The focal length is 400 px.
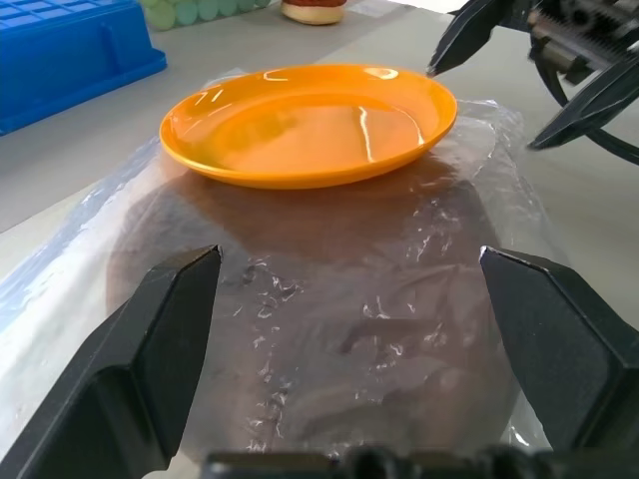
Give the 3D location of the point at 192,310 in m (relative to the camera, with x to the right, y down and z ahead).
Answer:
(-0.026, 0.014, 0.079)

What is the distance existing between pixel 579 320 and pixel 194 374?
0.240 feet

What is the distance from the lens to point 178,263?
83 mm

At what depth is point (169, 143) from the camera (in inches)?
8.03

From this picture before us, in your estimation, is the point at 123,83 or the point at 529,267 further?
the point at 123,83

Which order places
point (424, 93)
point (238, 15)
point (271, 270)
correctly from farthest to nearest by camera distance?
point (238, 15), point (424, 93), point (271, 270)

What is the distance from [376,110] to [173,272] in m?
0.233

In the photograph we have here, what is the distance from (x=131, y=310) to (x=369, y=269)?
9.8cm

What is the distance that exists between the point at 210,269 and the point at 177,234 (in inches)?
3.24

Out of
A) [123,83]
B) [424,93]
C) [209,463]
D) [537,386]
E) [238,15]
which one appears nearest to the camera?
[209,463]

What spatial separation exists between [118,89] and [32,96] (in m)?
0.075

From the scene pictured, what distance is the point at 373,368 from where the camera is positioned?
125 millimetres

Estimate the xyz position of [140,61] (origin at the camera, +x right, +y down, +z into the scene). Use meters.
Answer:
(-0.169, -0.169, 0.367)

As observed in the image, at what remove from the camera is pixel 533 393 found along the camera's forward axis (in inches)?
3.10

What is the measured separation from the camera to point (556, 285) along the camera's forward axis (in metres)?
0.074

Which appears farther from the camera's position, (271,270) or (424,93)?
(424,93)

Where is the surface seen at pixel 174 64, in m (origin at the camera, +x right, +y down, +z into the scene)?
(-0.150, -0.182, 0.403)

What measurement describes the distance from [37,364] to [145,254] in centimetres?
5.2

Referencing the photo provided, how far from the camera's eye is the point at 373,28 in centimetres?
51.5

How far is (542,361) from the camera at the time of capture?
3.00 inches

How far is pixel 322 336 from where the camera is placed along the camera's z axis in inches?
5.07

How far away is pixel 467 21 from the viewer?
0.214 metres

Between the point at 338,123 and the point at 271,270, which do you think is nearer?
the point at 271,270
